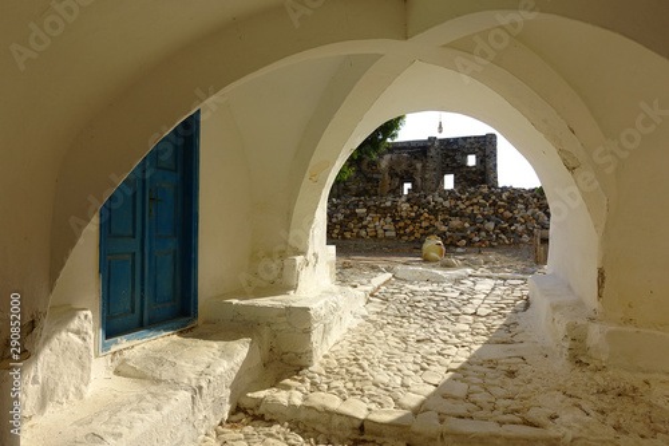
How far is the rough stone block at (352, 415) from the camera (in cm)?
254.3
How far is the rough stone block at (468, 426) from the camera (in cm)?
232.2
